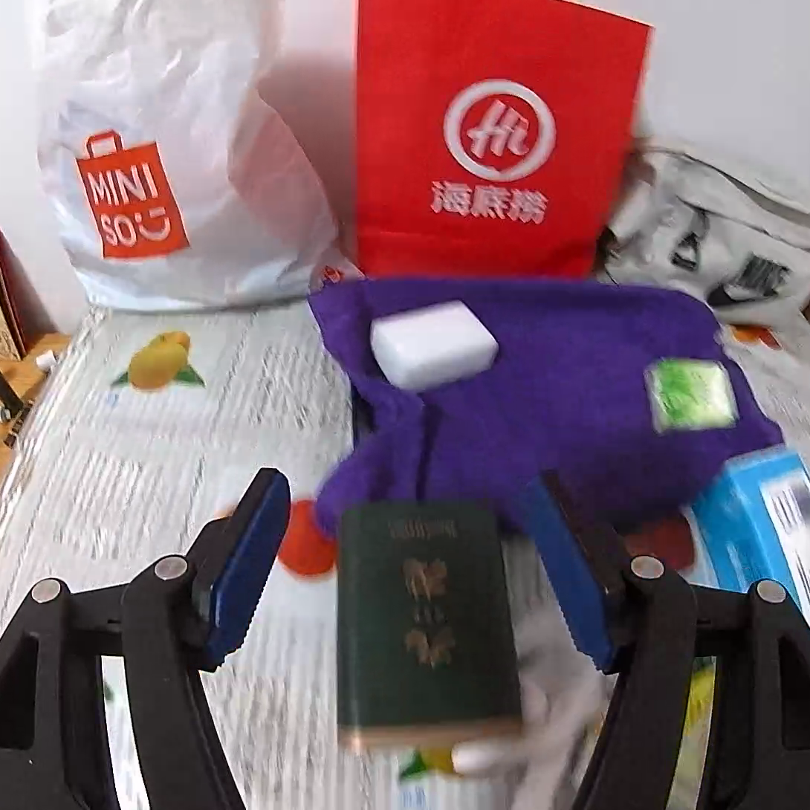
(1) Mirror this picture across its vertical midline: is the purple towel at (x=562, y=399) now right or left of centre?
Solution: left
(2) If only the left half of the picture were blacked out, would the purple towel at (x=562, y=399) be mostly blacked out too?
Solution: no
